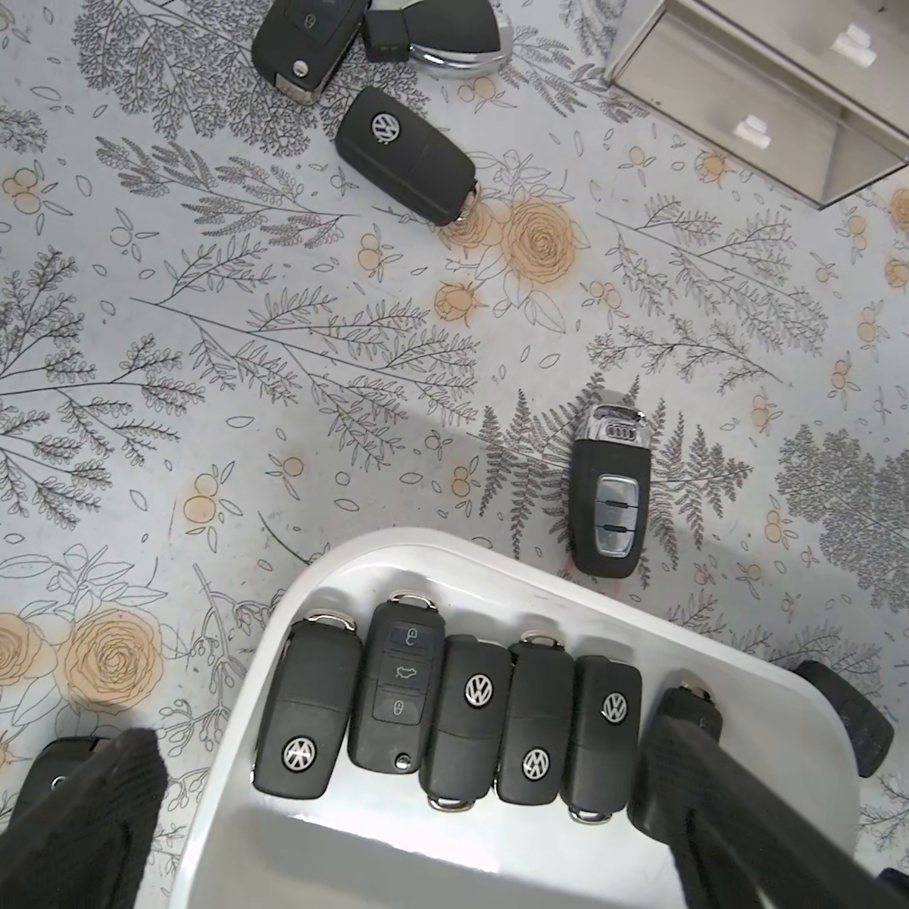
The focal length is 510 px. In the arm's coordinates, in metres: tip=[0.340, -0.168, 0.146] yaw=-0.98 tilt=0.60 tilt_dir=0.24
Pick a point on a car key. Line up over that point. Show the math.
Car key: at (457, 771)
Going straight down, the gripper lands at: (329, 612)
Offset right in the picture ≈ 0.053 m
Offset up in the picture ≈ -0.062 m
Picture right, in the arm's axes = (cos(yaw), sin(yaw)) = (cos(-0.98), sin(-0.98)) = (0.557, -0.830)
Picture up, in the arm's axes = (-sin(yaw), cos(yaw)) = (0.830, 0.557)
Move = offset right × picture right + offset up × picture up = 0.053 × (0.557, -0.830) + (-0.062) × (0.830, 0.557) = (-0.022, -0.079) m
Target = tip + move = (0.340, -0.168) + (-0.022, -0.079) = (0.318, -0.247) m
Distance to move = √((-0.022)² + (-0.079)²) = 0.082 m
Lined up already (within 0.02 m)? 0.082 ≥ 0.02, so no
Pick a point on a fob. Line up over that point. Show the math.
Fob: at (392, 721)
Going straight down, the gripper lands at: (329, 612)
Offset right in the picture ≈ 0.025 m
Offset up in the picture ≈ -0.040 m
Picture right, in the arm's axes = (cos(yaw), sin(yaw)) = (cos(-0.98), sin(-0.98)) = (0.557, -0.830)
Picture up, in the arm's axes = (-sin(yaw), cos(yaw)) = (0.830, 0.557)
Move = offset right × picture right + offset up × picture up = 0.025 × (0.557, -0.830) + (-0.040) × (0.830, 0.557) = (-0.019, -0.043) m
Target = tip + move = (0.340, -0.168) + (-0.019, -0.043) = (0.321, -0.211) m
Distance to move = √((-0.019)² + (-0.043)²) = 0.047 m
Lined up already (within 0.02 m)? 0.047 ≥ 0.02, so no
